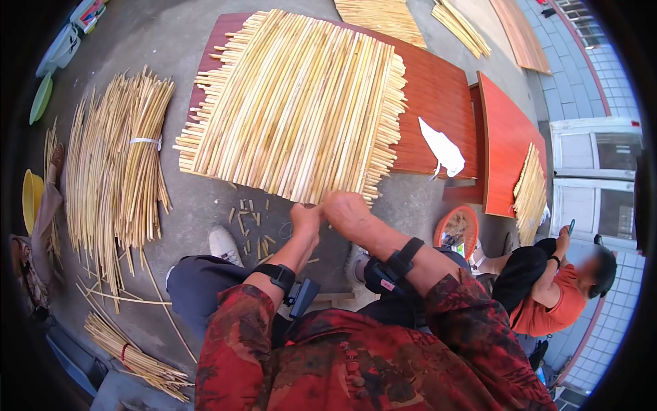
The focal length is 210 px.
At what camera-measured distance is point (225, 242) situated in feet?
1.86

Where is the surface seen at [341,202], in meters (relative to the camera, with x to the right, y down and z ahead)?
(0.022, -0.002, 0.368)

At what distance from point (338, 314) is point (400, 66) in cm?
64.6

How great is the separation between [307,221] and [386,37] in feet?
1.92

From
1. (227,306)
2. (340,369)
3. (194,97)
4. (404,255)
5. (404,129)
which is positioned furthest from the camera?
(404,129)

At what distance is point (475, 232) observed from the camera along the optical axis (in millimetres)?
802

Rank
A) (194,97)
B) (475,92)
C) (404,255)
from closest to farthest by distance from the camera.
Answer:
(404,255), (194,97), (475,92)

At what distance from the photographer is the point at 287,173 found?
43.4 cm

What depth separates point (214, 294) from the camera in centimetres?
23.3

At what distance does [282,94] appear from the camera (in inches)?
16.34

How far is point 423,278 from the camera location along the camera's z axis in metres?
0.27

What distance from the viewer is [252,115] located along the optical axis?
0.40 meters

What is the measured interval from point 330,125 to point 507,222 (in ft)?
4.23

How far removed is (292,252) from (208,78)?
0.43 metres

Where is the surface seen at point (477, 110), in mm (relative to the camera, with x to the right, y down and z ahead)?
(577, -362, 610)

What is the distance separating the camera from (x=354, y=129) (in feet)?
1.53

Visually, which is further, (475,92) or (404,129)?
(475,92)

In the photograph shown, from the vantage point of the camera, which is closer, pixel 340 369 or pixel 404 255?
pixel 340 369

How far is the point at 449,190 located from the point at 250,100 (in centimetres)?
80.6

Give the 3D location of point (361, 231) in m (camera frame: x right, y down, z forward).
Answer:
(0.054, 0.046, 0.344)

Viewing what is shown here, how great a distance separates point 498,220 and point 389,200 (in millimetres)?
824

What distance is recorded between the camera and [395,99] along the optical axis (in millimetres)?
493
